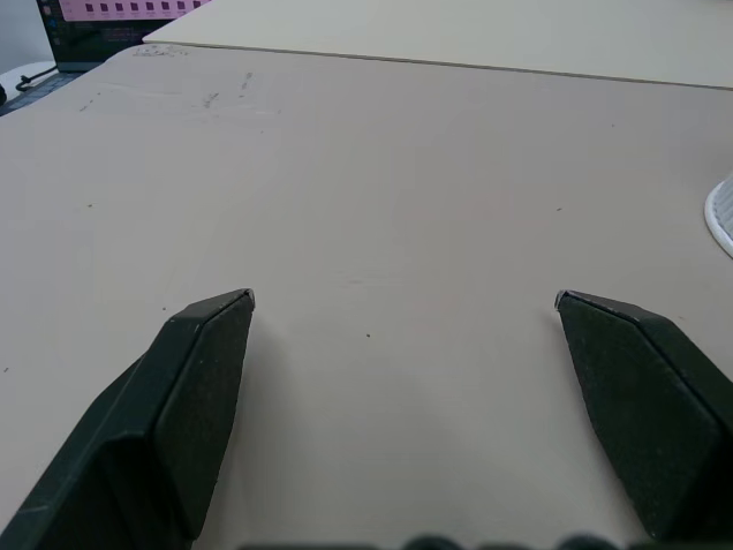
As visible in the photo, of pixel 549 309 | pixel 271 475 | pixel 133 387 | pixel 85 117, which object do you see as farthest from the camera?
pixel 85 117

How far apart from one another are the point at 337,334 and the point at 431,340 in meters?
0.02

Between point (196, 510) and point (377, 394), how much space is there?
0.04m

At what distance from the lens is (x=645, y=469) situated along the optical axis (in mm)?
70

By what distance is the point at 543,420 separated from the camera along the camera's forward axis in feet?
0.31

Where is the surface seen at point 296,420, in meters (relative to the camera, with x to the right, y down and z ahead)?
(-0.014, 0.030, 0.093)

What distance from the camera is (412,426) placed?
92mm

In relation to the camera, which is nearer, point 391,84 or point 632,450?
point 632,450

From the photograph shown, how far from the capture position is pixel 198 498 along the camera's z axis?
0.07 m

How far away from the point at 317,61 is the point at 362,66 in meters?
0.03

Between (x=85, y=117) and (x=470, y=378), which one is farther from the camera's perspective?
(x=85, y=117)

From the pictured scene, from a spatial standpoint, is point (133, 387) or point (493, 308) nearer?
point (133, 387)

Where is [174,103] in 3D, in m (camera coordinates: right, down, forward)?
(-0.088, -0.079, 0.206)

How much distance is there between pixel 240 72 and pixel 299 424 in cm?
20.2

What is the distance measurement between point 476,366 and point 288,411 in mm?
43

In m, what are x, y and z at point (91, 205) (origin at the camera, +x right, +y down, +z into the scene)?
(-0.090, -0.023, 0.147)

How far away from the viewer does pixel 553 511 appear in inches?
3.17

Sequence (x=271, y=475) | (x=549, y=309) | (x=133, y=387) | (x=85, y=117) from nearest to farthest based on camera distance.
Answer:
1. (x=133, y=387)
2. (x=271, y=475)
3. (x=549, y=309)
4. (x=85, y=117)

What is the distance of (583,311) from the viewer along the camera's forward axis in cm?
8.8

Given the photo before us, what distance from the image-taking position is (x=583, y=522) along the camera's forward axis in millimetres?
79

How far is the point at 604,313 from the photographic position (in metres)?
0.08

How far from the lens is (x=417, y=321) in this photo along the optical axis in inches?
4.41
